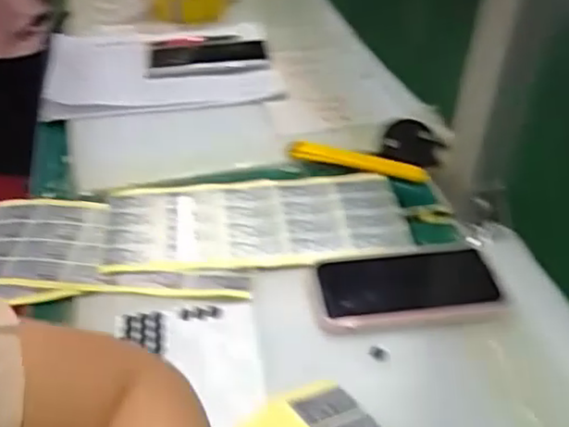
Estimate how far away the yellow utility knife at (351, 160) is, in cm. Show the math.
Opposite edges: (289, 148), (428, 175)
True span across the line of sight ≈ 14.6 cm
Span in pixels = √((428 - 289)² + (175 - 148)²) = 142 px
Focal length ≈ 660 px
Distance = focal length · true span / span in pixels = 660 · 14.6 / 142 = 67.9 cm
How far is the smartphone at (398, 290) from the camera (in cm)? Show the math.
Opposite edges: (319, 300), (497, 282)
True span across the line of sight ≈ 14.4 cm
Span in pixels = √((497 - 319)² + (300 - 282)²) = 179 px
Distance = focal length · true span / span in pixels = 660 · 14.4 / 179 = 53.1 cm
